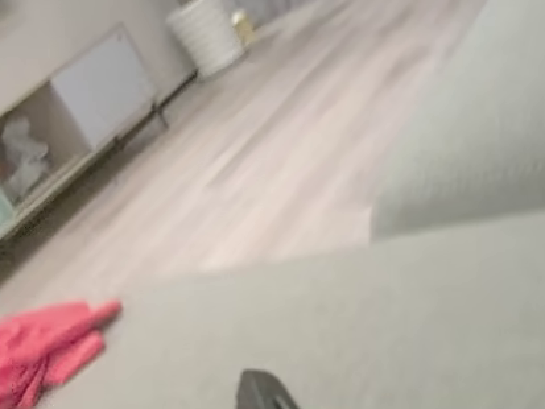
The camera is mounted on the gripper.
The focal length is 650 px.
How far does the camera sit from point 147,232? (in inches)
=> 76.1 in
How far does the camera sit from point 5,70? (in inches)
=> 111.8 in
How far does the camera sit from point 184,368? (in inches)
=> 15.1 in
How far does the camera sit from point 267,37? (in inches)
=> 149.9 in
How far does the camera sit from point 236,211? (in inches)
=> 68.2 in
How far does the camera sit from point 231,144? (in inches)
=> 91.1 in
